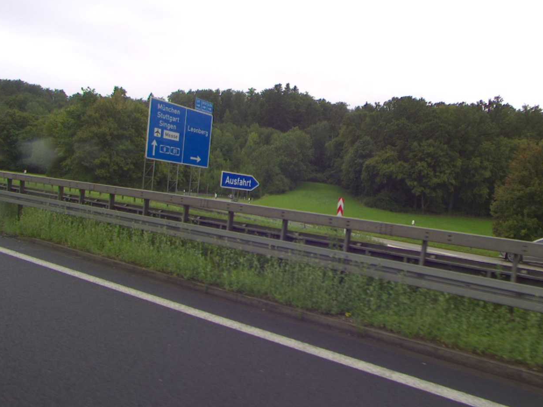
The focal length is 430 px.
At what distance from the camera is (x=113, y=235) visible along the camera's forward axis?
409 inches

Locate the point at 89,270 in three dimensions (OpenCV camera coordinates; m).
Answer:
(-3.36, 1.20, 8.19)

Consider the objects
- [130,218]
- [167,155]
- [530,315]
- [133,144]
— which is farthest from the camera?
[133,144]

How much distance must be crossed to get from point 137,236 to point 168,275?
5.88 ft

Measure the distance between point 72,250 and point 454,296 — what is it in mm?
8152

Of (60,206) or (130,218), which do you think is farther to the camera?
(60,206)

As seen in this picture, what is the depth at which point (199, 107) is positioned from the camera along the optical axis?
3396cm

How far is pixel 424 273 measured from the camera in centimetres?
624

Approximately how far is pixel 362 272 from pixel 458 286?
1437mm

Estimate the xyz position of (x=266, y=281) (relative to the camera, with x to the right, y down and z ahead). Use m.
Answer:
(-0.08, 1.30, 7.47)

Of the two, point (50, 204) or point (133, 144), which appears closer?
point (50, 204)

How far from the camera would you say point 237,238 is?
8.37 metres

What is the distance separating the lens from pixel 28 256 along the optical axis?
897cm

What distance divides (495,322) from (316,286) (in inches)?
100

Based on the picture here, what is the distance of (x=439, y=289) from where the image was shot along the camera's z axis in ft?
19.8

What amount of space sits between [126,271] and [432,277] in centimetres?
587

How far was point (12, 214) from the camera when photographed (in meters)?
14.0

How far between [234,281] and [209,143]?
93.7ft

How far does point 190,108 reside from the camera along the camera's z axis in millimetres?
33277

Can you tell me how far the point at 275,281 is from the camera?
7.27 m

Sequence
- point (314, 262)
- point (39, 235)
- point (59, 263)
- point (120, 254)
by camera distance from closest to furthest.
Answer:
point (314, 262)
point (59, 263)
point (120, 254)
point (39, 235)

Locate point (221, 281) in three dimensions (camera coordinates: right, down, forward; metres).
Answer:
(-0.89, 1.33, 7.72)

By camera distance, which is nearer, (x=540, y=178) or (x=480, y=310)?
(x=480, y=310)
